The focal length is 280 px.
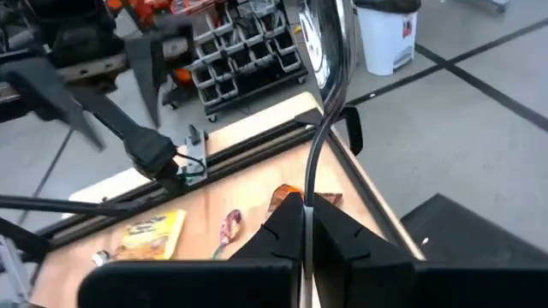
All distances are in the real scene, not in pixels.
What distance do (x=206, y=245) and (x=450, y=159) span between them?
1.41m

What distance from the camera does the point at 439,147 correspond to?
152.2 cm

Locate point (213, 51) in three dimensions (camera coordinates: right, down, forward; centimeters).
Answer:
(-46.1, -77.9, 205.8)

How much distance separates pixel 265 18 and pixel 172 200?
176.5 centimetres

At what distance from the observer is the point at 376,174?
5.050ft

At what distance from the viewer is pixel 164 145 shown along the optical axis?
22.49 inches

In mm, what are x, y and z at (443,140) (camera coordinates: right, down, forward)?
(945, -85, 1544)

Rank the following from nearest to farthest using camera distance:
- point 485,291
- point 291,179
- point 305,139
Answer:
point 485,291
point 291,179
point 305,139

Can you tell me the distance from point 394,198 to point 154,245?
3.973 feet

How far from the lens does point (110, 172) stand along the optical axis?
2.23 m

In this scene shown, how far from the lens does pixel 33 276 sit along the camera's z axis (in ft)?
2.05

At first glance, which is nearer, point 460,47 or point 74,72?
point 74,72

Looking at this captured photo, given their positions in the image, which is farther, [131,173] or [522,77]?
[522,77]

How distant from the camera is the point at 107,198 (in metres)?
0.72

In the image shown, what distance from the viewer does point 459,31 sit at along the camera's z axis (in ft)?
7.22

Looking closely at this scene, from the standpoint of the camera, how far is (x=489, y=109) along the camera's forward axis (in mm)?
1589

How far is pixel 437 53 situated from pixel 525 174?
3.946 feet

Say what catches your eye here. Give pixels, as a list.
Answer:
- metal spoon [330,102]
- bowl [318,38]
